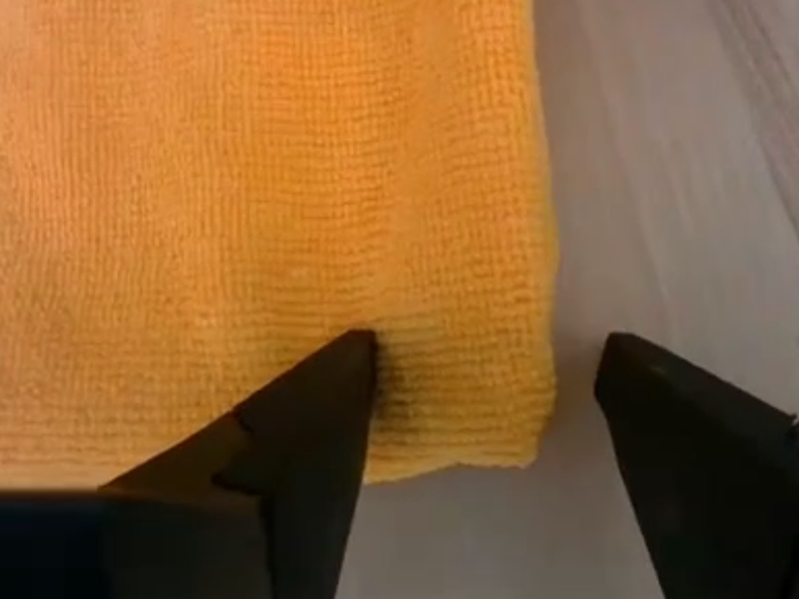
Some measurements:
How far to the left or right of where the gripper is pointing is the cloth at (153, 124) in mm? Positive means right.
-58

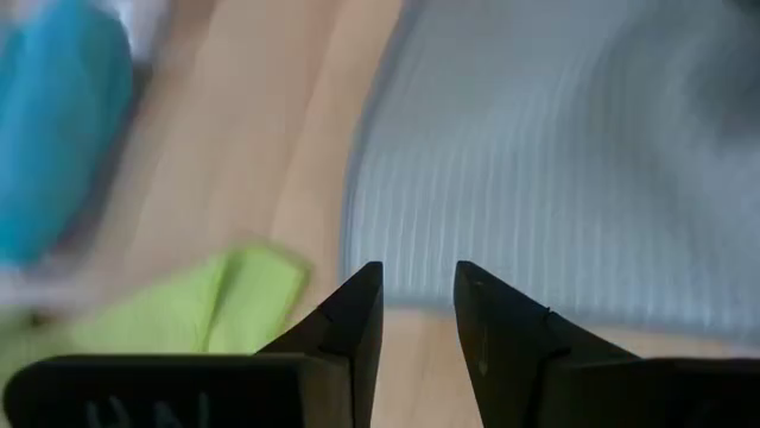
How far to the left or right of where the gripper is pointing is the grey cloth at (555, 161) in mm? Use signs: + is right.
71

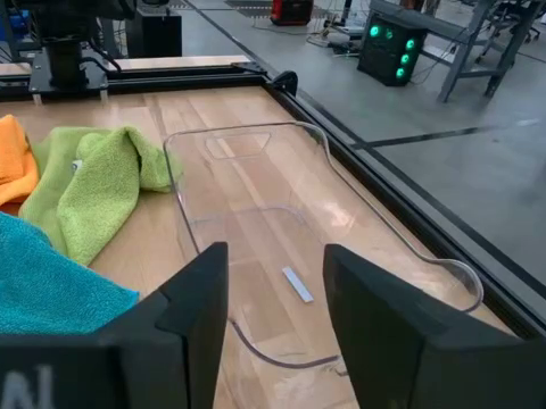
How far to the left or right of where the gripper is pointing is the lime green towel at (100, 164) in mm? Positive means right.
-168

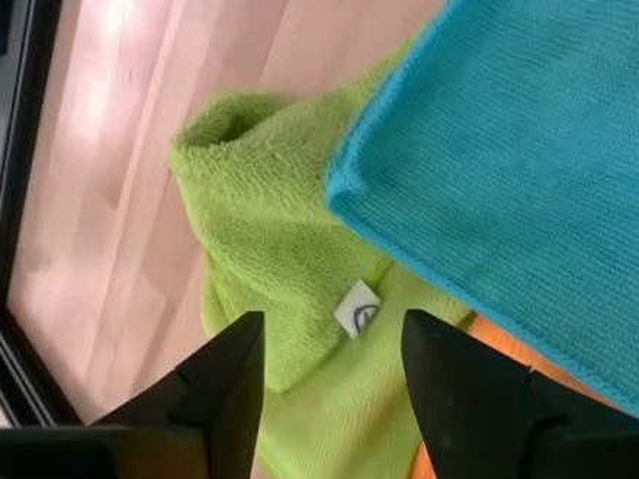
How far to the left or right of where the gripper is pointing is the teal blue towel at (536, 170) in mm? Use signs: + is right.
72

